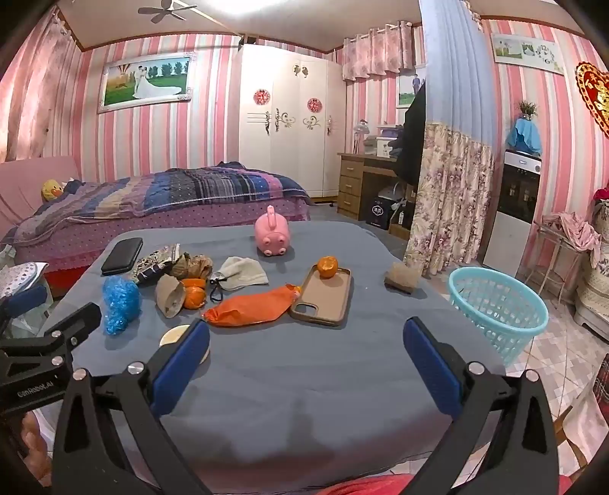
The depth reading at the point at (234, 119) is 8.3 ft.
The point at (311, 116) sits 9.1 ft from the camera.
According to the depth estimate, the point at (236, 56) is 7.3 ft from the camera.
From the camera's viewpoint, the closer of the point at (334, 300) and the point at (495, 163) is the point at (334, 300).
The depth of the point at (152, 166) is 8.1 ft.
